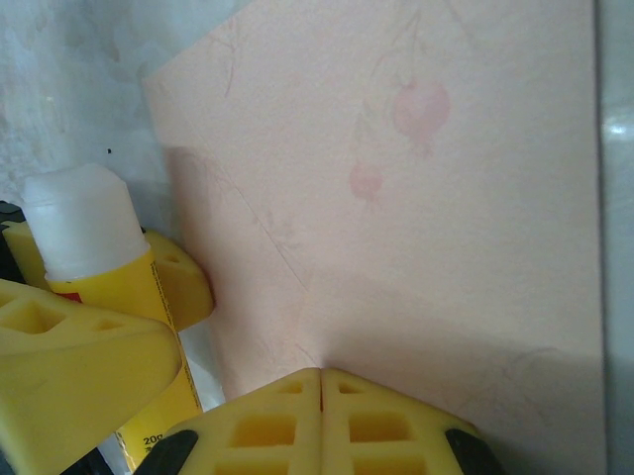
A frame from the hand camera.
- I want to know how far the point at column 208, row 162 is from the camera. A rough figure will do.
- 10 cm
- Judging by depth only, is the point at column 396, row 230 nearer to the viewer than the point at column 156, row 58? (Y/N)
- Y
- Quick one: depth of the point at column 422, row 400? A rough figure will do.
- 7 cm
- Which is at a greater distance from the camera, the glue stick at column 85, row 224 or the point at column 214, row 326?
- the point at column 214, row 326
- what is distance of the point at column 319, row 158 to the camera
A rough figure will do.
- 7 cm
